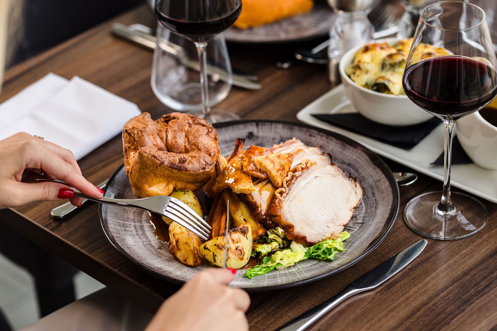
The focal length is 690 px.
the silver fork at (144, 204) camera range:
23.9 in.
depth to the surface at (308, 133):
28.7 in.
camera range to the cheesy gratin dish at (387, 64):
29.2 in.
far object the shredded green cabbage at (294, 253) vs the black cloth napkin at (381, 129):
The black cloth napkin.
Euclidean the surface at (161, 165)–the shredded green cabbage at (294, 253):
5.6 in.
